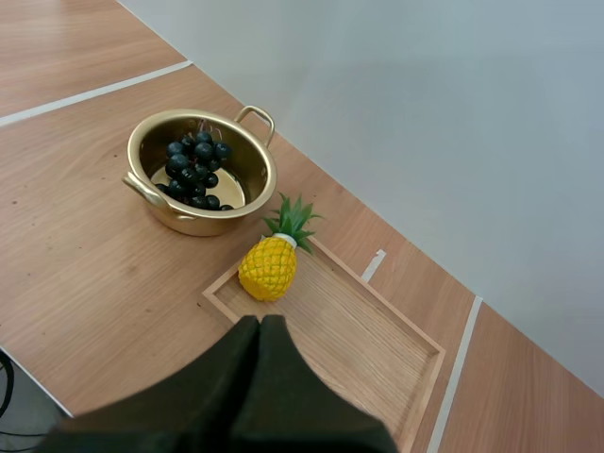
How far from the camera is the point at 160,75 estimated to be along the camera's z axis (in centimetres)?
57.4

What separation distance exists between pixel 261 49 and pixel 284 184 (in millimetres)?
203

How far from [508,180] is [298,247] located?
0.28 metres

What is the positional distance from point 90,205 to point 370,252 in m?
0.36

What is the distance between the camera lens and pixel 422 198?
0.53 m

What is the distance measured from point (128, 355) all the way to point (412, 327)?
32.0 cm

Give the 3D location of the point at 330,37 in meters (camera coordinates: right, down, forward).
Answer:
(0.034, -0.251, 0.473)

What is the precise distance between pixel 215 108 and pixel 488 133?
398 millimetres

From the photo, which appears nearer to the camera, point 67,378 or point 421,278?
point 67,378

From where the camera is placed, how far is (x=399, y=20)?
41.8 centimetres

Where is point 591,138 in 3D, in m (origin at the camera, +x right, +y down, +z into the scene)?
(0.303, -0.097, 0.382)

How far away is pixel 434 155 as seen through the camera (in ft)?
1.59

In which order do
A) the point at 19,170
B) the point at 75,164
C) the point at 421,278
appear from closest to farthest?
the point at 19,170, the point at 75,164, the point at 421,278

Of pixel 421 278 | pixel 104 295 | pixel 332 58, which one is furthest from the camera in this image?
pixel 421 278

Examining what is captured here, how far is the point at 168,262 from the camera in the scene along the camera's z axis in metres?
0.40

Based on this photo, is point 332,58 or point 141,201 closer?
point 141,201

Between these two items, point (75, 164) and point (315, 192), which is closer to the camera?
point (75, 164)

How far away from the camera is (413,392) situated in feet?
1.38

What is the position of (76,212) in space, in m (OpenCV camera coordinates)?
(-0.246, -0.019, 0.393)

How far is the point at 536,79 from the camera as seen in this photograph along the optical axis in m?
0.38

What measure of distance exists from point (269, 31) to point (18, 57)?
0.34 metres

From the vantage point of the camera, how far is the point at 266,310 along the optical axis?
0.41 m

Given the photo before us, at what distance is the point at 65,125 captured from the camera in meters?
0.45
